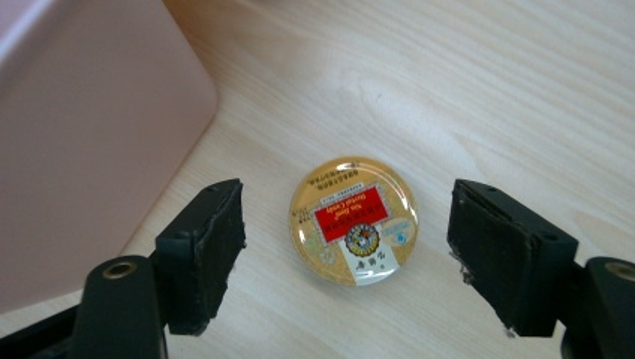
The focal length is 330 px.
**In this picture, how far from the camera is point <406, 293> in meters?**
About 0.192 meters.

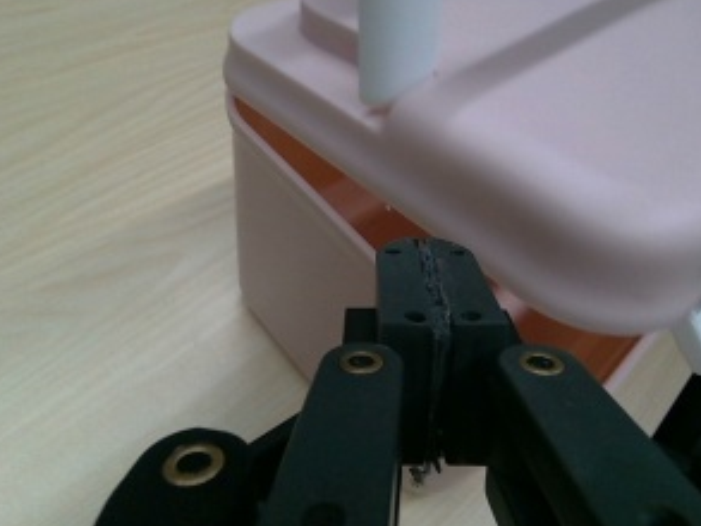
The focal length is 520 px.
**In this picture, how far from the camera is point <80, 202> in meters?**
About 0.297 meters.

